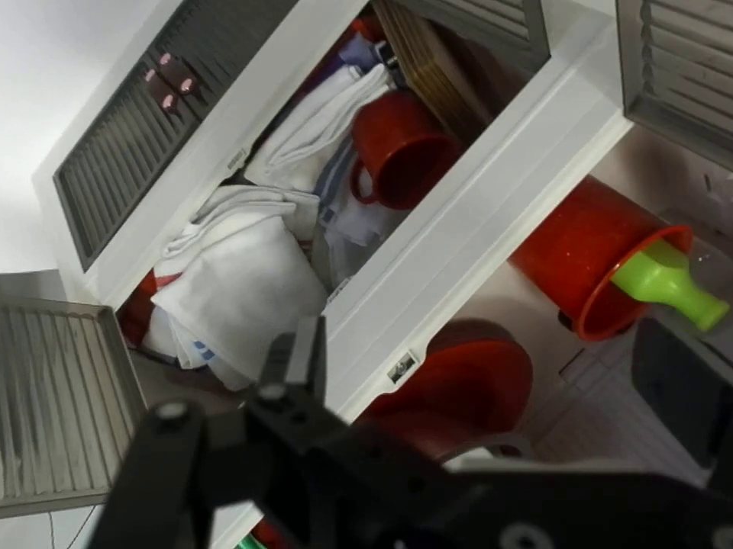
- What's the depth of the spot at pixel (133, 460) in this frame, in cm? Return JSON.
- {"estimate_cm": 9.4}
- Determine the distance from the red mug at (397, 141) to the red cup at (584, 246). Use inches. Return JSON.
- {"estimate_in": 8.5}
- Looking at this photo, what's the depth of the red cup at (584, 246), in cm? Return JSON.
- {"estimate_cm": 34.2}
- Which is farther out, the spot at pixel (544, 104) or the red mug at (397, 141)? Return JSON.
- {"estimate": "red mug at (397, 141)"}
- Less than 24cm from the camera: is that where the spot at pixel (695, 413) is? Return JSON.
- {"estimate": true}
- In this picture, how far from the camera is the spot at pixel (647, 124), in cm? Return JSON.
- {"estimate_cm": 30.7}
